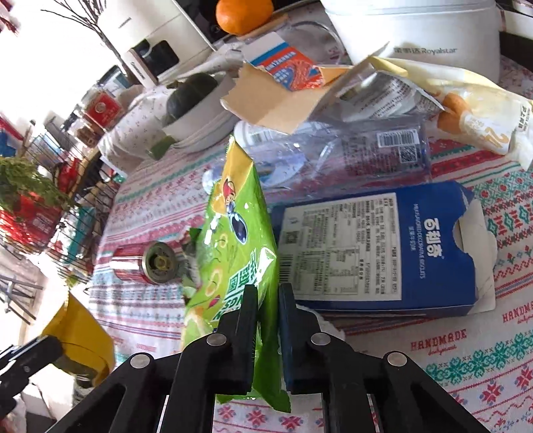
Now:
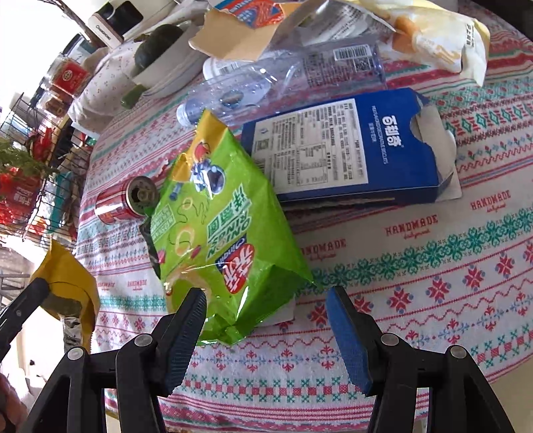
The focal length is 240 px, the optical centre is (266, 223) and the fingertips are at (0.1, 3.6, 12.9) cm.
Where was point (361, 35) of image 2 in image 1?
[407, 114]
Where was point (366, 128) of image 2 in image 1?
[406, 232]
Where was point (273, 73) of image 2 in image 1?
[309, 150]
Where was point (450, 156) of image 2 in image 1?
[490, 264]
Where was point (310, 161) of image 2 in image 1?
[340, 267]
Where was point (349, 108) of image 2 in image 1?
[389, 204]
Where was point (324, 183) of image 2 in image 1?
[354, 295]
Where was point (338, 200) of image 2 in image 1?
[366, 313]
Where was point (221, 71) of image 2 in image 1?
[253, 138]
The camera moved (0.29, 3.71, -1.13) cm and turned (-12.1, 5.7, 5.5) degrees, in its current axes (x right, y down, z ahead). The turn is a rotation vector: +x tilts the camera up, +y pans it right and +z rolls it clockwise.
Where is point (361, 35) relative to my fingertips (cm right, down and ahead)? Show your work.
Same point in image 1: (407, 114)
Lens distortion: too large to triangulate
Estimated depth ≈ 13.9 cm
Right of the camera ≈ 7.7 cm
Down from the camera ≈ -15.3 cm
From the fingertips = (right, down, depth) − fingertips = (7.7, -15.3, 13.9) − (0.1, 3.6, 12.9) = (7.6, -18.9, 1.0) cm
Is that point where the fingertips would close? no
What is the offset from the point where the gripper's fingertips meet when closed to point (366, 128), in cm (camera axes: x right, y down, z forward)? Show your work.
Same point in image 1: (406, 232)
Lens distortion: too large to triangulate
Estimated depth ≈ 15.0 cm
Right of the camera ≈ 7.1 cm
Down from the camera ≈ -6.7 cm
From the fingertips = (right, down, depth) − fingertips = (7.1, -6.7, 15.0) − (0.1, 3.6, 12.9) = (7.0, -10.3, 2.1) cm
Is that point where the fingertips would close? no
